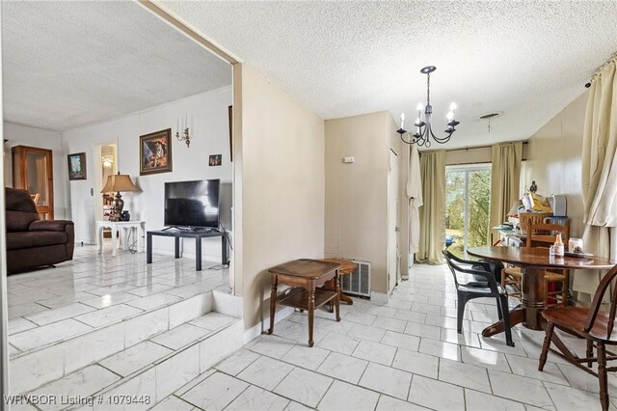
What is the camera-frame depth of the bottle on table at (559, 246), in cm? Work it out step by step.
Edges: (558, 232), (559, 256)
Physical size parallel to the image plane ≈ 23.4 cm
Apparent size = √((559 − 558)² + (256 − 232)²) = 24 px
Focal length ≈ 270 px
Distance from the camera = focal length × physical size / apparent size = 270 × 23.4 / 24 = 263.2 cm
